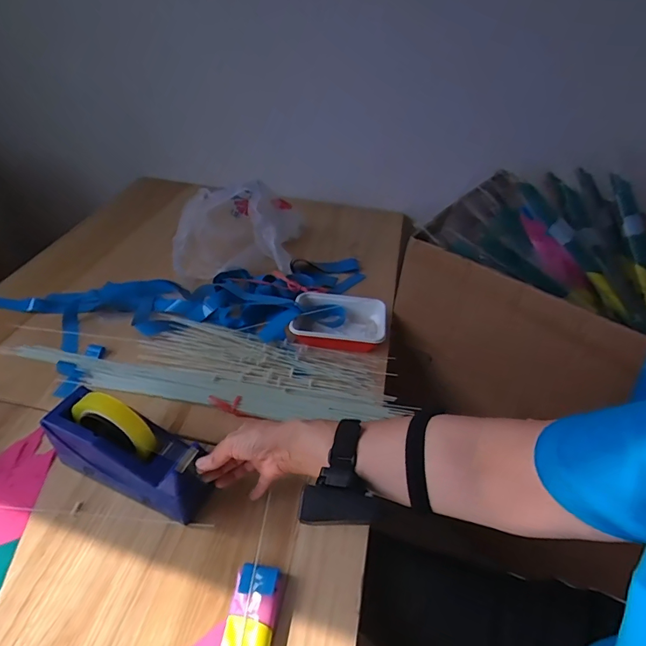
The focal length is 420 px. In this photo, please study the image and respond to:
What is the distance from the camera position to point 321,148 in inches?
34.57

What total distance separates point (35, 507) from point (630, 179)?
3.791 feet

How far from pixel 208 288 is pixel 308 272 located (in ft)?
0.723

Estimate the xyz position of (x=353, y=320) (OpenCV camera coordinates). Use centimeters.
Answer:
(5.9, -0.5, 81.7)

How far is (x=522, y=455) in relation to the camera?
1.046 ft

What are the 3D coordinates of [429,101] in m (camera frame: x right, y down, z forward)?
(0.149, -0.308, 0.579)

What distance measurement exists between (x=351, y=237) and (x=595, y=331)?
57.3 cm

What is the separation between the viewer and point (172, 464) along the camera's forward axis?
1.615ft

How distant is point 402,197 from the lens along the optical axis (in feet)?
3.108

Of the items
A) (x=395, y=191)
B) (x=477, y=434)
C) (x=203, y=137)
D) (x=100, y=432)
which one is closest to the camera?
(x=477, y=434)

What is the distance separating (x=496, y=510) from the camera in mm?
328

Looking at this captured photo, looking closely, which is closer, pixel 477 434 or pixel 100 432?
pixel 477 434

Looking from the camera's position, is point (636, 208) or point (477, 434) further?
point (636, 208)

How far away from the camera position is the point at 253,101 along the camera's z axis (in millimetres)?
868

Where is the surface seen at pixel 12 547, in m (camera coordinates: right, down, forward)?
(-0.365, 0.264, 0.506)

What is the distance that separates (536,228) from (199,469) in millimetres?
655

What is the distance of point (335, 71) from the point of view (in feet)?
2.139

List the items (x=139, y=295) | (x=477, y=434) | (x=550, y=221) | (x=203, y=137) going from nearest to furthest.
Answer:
(x=477, y=434) < (x=550, y=221) < (x=139, y=295) < (x=203, y=137)

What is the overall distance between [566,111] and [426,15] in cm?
35.5

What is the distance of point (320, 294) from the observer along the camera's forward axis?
81.3 cm

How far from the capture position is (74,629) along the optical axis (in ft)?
1.471

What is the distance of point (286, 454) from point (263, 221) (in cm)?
55.7

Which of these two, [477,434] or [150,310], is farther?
[150,310]
